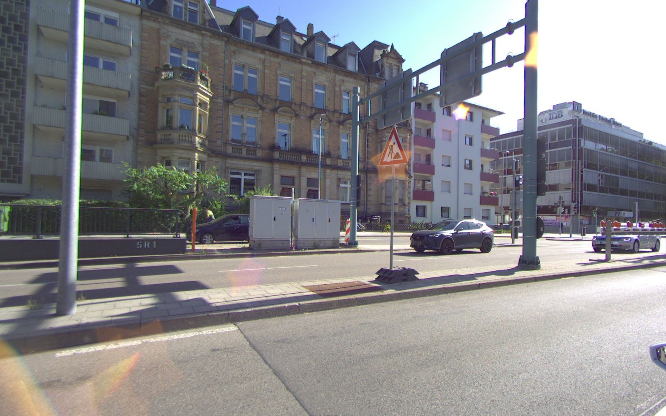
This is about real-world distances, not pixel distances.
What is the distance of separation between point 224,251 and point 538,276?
33.2 feet

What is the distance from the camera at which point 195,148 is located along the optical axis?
23.2m

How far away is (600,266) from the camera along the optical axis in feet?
31.5

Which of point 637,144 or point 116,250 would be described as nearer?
point 116,250

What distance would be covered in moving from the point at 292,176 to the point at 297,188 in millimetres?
1068

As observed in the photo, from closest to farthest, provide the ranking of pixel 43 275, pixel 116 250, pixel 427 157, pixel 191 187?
pixel 43 275 → pixel 116 250 → pixel 191 187 → pixel 427 157

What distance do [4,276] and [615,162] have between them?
75.1 metres

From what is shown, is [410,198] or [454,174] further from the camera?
[454,174]

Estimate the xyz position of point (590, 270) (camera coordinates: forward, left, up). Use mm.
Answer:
(9235, -6889, -1552)

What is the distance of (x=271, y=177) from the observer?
2777cm

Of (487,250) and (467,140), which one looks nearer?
(487,250)

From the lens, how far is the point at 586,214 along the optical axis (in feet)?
180

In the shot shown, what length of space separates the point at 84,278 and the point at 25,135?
18464 mm

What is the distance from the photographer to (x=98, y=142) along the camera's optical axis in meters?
22.1

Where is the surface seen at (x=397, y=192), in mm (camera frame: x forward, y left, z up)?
(32478, -5911, 1681)

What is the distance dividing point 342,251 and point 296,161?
1543cm

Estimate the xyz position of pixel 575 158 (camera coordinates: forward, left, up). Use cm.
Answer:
(5216, -3666, 759)

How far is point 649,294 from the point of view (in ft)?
21.6

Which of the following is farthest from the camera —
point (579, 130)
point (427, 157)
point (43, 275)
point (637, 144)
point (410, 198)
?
point (637, 144)

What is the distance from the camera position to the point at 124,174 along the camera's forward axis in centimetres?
2170

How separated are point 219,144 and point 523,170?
22037mm

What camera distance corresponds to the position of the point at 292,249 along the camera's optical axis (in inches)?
559

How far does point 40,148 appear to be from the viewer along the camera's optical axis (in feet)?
67.6
